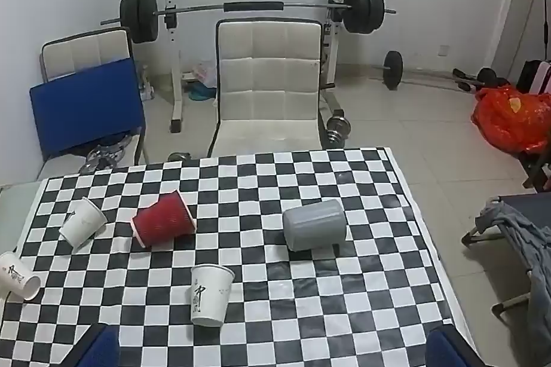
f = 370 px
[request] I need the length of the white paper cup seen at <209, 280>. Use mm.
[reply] 101
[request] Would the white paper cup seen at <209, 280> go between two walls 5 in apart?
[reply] yep
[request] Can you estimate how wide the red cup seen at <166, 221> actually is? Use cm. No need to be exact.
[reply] 8
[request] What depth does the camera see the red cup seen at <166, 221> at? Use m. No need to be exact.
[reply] 0.67
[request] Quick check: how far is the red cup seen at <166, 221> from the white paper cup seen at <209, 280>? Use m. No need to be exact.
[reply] 0.16
